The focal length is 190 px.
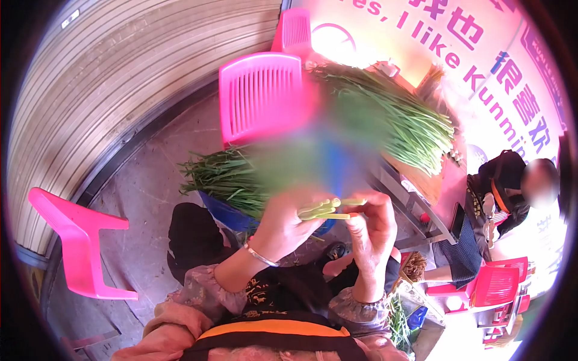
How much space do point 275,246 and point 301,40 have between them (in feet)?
4.22

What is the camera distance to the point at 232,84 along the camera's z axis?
0.48 m

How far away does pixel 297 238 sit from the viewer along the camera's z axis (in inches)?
8.74

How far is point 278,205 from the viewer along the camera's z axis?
22.4 cm

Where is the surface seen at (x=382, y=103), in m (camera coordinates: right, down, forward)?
(0.278, -0.224, 0.472)

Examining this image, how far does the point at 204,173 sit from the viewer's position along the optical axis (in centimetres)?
54.2

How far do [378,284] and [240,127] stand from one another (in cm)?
60.9

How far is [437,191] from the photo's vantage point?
490 millimetres

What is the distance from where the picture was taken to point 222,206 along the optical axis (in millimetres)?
525

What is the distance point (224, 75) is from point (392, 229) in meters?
0.52

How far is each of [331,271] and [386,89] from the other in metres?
0.71

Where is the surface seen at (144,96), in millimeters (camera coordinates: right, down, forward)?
(-790, -446, 706)

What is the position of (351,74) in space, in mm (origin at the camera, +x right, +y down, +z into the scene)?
(230, -384, 582)

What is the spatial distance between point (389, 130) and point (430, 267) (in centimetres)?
101.8

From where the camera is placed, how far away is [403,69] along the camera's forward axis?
81.6 cm

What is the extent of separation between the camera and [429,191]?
48.4 centimetres

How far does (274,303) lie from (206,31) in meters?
1.24

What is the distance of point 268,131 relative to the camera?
0.63 m
